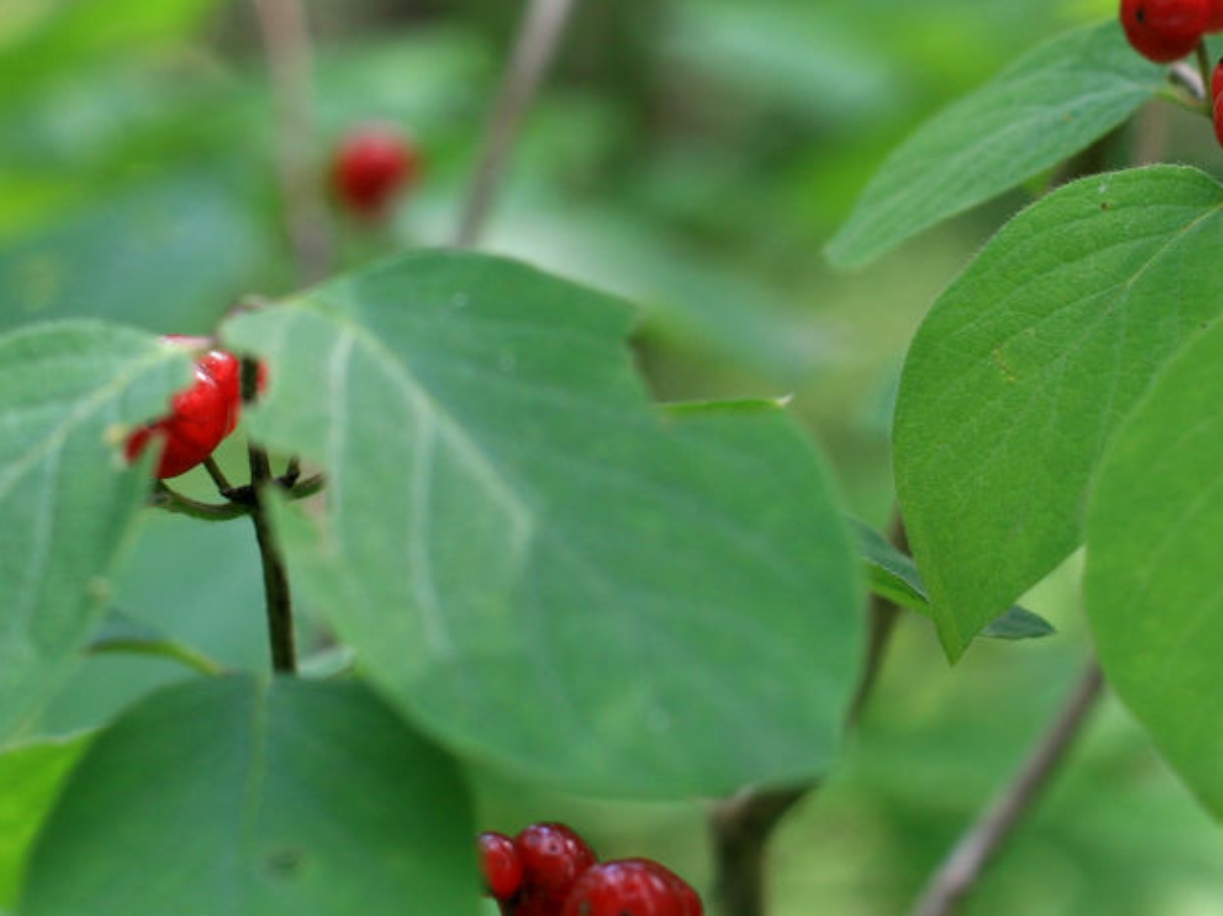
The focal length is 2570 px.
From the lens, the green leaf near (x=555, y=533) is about 18 cm away.
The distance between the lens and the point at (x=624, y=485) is 19 cm.
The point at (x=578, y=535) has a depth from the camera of 18 cm.
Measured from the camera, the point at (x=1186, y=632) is 19 cm away.
